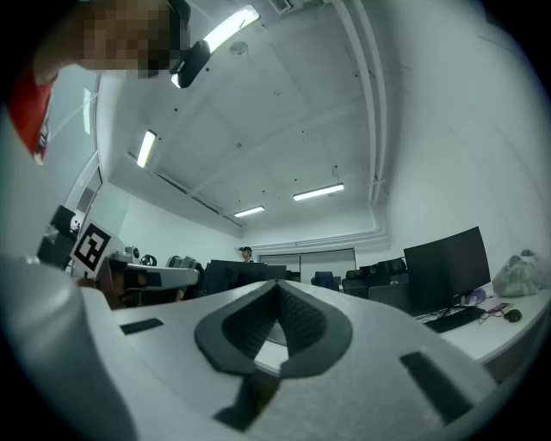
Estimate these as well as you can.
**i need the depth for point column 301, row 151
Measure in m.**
2.45m

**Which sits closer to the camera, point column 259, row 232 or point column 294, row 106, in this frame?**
point column 294, row 106

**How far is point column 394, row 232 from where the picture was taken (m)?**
2.24m

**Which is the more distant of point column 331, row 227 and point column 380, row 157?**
point column 331, row 227

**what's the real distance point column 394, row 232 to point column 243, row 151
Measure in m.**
3.71m

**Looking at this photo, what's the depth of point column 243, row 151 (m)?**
2.53m

